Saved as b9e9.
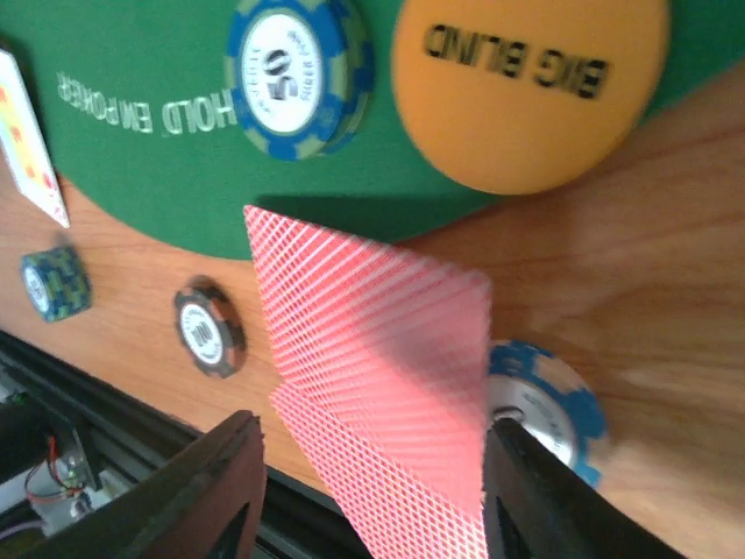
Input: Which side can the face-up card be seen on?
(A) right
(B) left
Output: B
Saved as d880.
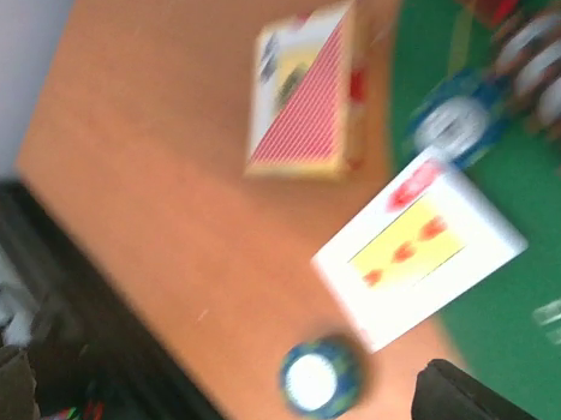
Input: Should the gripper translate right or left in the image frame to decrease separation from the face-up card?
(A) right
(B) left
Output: A
